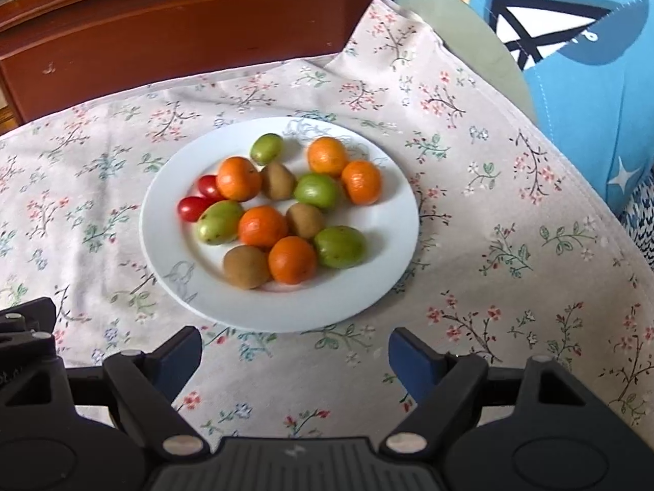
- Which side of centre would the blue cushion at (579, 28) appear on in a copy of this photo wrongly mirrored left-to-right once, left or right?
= left
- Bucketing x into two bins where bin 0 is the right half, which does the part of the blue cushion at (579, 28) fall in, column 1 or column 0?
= column 0
